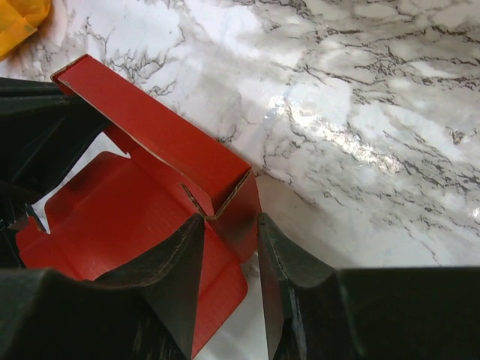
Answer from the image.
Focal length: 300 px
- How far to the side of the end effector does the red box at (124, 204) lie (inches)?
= 2.9 to the left
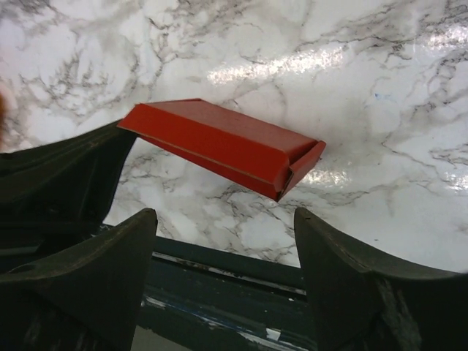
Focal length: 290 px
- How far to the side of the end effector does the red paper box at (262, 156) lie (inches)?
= 0.8 to the right
